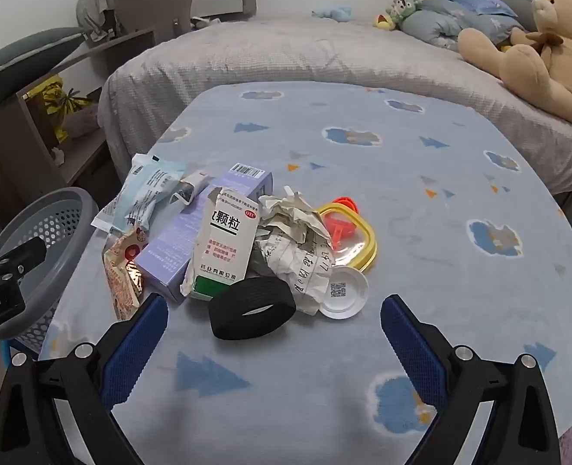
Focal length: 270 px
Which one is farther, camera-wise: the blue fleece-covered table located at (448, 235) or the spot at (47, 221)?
The spot at (47, 221)
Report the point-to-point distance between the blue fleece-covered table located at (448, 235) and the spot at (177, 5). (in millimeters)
1578 mm
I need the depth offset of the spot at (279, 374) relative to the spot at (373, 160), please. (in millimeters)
-162 mm
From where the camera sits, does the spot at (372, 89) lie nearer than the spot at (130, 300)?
No
